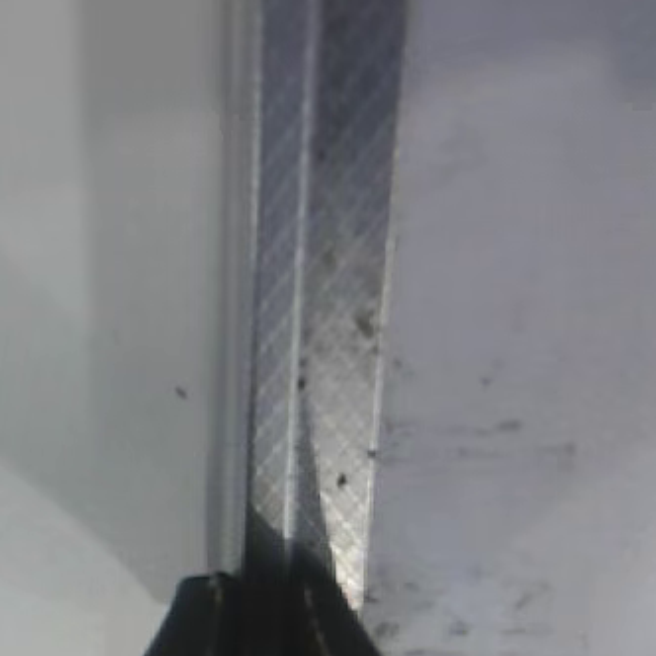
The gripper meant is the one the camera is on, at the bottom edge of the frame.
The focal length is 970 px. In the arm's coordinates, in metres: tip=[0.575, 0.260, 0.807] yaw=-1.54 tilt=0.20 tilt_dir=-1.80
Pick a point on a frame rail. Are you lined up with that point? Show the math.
Frame rail: pixel (330, 247)
Spot straight below the gripper: (230, 554)
Error right in the image ≈ 0.013 m
Error up in the image ≈ 0.045 m
Image right, in the arm's axes = (cos(yaw), sin(yaw)) = (cos(-1.54), sin(-1.54)) = (0.031, -1.000)
Image up, in the arm's axes = (-sin(yaw), cos(yaw)) = (1.000, 0.031)
Move = error right × image right + error up × image up = 0.013 × (0.031, -1.000) + 0.045 × (1.000, 0.031) = (0.045, -0.012) m
Target = tip + move = (0.575, 0.260) + (0.045, -0.012) = (0.620, 0.248) m
Length of the move = √(0.045² + (-0.012)²) = 0.047 m
Lined up (within 0.02 m)? 0.047 ≥ 0.02, so no
